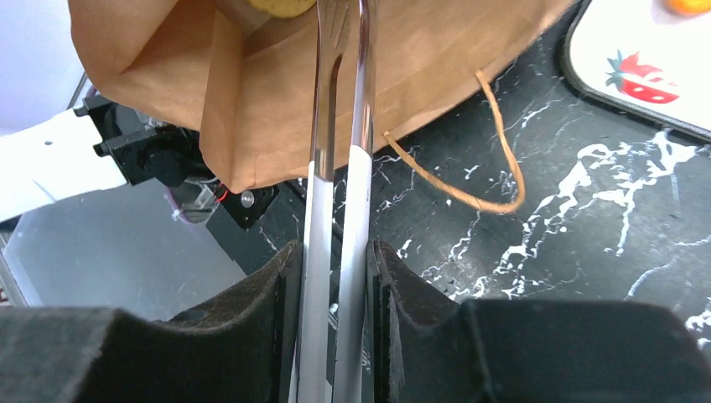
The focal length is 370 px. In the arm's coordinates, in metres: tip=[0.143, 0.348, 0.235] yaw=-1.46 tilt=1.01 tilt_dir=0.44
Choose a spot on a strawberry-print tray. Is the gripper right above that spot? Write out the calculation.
Strawberry-print tray: pixel (638, 54)
Where the gripper would land: (335, 247)
Error right in the picture ≈ 0.153 m
Error up in the picture ≈ 0.139 m
Picture right, in the arm's axes = (cos(yaw), sin(yaw)) = (cos(-1.46), sin(-1.46)) = (0.111, -0.994)
Picture up, in the arm's axes = (-sin(yaw), cos(yaw)) = (0.994, 0.111)
Move = error right · picture right + error up · picture up = 0.153 · (0.111, -0.994) + 0.139 · (0.994, 0.111) = (0.155, -0.137) m
Goal = tip + move = (0.143, 0.348) + (0.155, -0.137) = (0.298, 0.211) m
Length of the move = √(0.155² + (-0.137)²) = 0.207 m
Lined up (within 0.02 m)? 0.207 ≥ 0.02, so no
